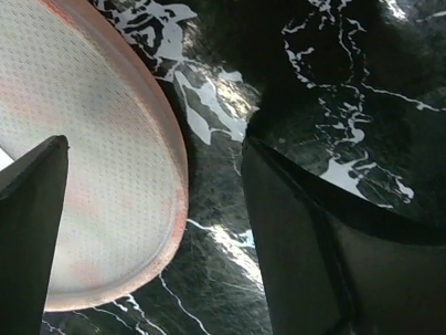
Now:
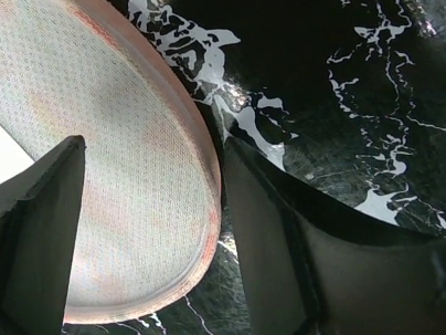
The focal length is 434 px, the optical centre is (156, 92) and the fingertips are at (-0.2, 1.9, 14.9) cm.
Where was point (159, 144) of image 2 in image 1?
[123, 123]
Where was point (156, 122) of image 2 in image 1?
[118, 101]
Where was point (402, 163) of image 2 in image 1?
[360, 130]
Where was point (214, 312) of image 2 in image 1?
[190, 291]
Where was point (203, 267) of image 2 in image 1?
[174, 245]
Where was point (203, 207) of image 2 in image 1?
[171, 185]
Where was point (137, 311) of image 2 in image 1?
[112, 294]
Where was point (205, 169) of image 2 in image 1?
[169, 146]
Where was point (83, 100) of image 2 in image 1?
[46, 82]
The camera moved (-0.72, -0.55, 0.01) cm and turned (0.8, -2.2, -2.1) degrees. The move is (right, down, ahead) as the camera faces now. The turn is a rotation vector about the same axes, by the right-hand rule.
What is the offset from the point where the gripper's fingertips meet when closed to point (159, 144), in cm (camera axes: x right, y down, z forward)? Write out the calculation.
Match in image 1: (123, 123)
Lens distortion: small
With the camera's turn undone = (123, 123) rotated by (-0.8, 2.2, 2.1) degrees = (138, 128)
Disparity in x = 138 - 159 = -21 px
Pixels from centre = 138 - 156 = -18 px
Depth = (focal length · move right - pixels from centre · move ahead) / disparity = (434 · (-0.72) - (-18) · 0.01) / (-21) = (-312.48 - (-0.18)) / (-21) = -312.3 / (-21) = 14.9 cm
Right of the camera = (x - centre x) · depth / focal length = (159 - 156) · 14.9 / 434 = 0.1 cm
Down from the camera = (y - centre y) · depth / focal length = (144 - 92) · 14.9 / 434 = 1.8 cm
Offset = (right, down, depth) - fingertips = (0.1, 1.8, 14.9) - (-0.2, 1.9, 14.9) = (0.3, -0.1, 0.0) cm
Would the fingertips close on that exact spot? yes
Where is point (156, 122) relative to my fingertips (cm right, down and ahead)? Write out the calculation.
Match in image 1: (118, 101)
Lens distortion: small
With the camera's turn undone = (118, 101) rotated by (-0.8, 2.2, 2.1) degrees = (134, 106)
Disparity in x = 134 - 156 = -22 px
Pixels from centre = 134 - 156 = -22 px
Depth = (focal length · move right - pixels from centre · move ahead) / disparity = (434 · (-0.72) - (-22) · 0.01) / (-22) = (-312.48 - (-0.22)) / (-22) = -312.26 / (-22) = 14.2 cm
Right of the camera = (x - centre x) · depth / focal length = (156 - 156) · 14.2 / 434 = 0.0 cm
Down from the camera = (y - centre y) · depth / focal length = (122 - 92) · 14.2 / 434 = 1.0 cm
Offset = (right, down, depth) - fingertips = (0.0, 1.0, 14.2) - (-0.2, 1.9, 14.9) = (0.2, -0.9, -0.7) cm
Would the fingertips close on that exact spot? maybe
